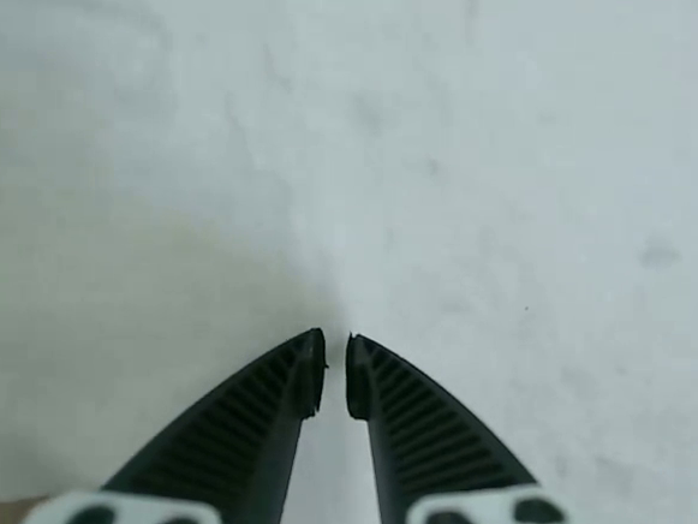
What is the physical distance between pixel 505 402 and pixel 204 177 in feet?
0.37

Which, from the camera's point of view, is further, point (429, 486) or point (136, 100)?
point (136, 100)

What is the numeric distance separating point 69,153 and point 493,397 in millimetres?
136

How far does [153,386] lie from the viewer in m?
0.15

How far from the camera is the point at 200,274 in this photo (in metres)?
0.14

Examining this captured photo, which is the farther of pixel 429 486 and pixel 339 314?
pixel 339 314

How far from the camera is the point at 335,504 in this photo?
0.538 ft

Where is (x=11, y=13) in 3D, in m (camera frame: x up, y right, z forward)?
(0.056, -0.077, 0.124)

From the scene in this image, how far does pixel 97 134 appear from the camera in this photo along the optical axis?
133 millimetres

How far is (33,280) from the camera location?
13.7cm

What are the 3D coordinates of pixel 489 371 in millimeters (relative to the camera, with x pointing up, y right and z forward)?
(-34, 43, 166)

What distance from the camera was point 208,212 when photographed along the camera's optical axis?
14.1cm

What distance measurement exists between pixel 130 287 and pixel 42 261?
22mm

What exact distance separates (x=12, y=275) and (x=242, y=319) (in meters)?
0.06

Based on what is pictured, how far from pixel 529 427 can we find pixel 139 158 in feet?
0.46

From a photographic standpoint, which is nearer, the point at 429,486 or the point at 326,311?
the point at 429,486

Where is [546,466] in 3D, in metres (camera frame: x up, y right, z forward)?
(-0.066, 0.064, 0.174)

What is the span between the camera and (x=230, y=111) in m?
0.14

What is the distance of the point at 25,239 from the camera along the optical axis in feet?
0.44

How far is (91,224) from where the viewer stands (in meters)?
0.14

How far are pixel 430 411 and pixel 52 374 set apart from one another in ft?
0.33
